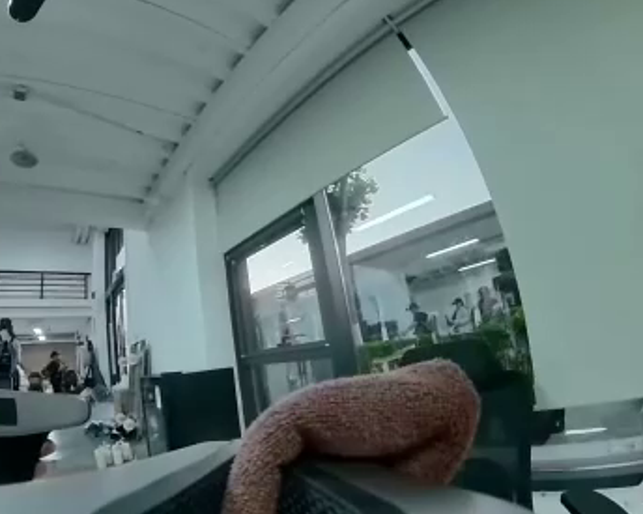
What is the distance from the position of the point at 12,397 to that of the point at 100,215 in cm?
307.2

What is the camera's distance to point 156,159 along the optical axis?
7.470ft

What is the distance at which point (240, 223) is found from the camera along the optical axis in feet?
6.623

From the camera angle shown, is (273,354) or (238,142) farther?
(238,142)

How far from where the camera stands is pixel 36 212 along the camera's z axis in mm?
1869

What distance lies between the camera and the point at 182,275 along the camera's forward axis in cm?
211.5

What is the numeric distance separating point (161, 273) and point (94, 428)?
2234mm

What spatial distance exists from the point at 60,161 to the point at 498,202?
3034 millimetres

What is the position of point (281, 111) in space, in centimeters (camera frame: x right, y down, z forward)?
(-23.8, -97.8, 181.3)

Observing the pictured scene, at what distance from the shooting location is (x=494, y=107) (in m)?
1.033

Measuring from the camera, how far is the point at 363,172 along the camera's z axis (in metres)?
1.443

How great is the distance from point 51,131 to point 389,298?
8.689 feet

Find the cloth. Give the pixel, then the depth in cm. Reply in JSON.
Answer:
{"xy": [337, 430], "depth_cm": 7.8}

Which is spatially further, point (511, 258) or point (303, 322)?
point (303, 322)

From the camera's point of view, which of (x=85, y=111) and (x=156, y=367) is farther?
(x=156, y=367)

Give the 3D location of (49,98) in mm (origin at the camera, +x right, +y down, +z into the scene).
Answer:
(-1779, -1214, 1313)

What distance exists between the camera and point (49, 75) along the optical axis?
3.901ft

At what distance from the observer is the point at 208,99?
1.921 metres
